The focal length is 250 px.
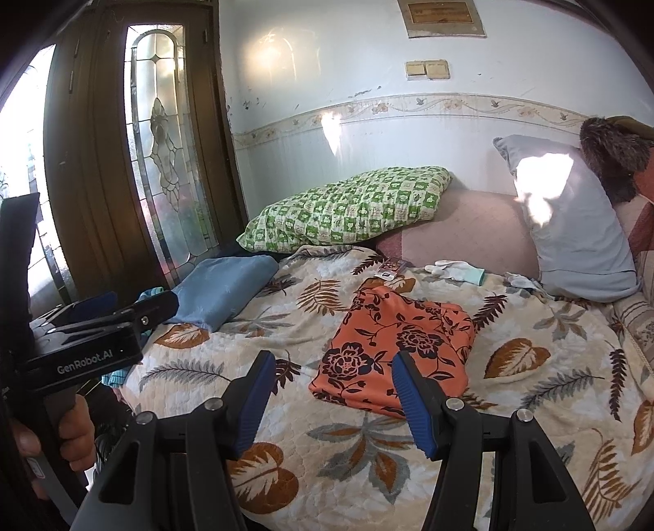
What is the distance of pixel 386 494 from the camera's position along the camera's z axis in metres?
0.23

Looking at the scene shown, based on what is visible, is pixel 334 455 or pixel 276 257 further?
pixel 276 257

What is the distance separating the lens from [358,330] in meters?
0.43

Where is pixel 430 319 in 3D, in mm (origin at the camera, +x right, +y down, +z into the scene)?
(189, 60, 451)

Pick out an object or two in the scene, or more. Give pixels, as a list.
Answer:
- folded orange floral garment (394, 346)

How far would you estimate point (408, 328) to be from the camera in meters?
0.43

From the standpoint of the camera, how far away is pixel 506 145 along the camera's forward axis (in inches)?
23.52

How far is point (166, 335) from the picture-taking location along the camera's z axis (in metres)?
0.55

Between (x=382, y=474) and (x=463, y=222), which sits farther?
(x=463, y=222)

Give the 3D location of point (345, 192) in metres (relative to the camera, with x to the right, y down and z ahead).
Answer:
(0.045, -0.312, 0.779)

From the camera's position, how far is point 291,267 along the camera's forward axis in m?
0.79

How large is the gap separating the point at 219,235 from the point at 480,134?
1.34 metres

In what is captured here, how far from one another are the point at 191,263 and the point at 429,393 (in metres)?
1.31

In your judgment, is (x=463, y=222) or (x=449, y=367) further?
(x=463, y=222)

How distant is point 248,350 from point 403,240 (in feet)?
1.81

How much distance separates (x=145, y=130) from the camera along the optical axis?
0.74 meters

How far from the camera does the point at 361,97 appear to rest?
844 millimetres

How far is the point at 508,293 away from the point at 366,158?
2.614ft
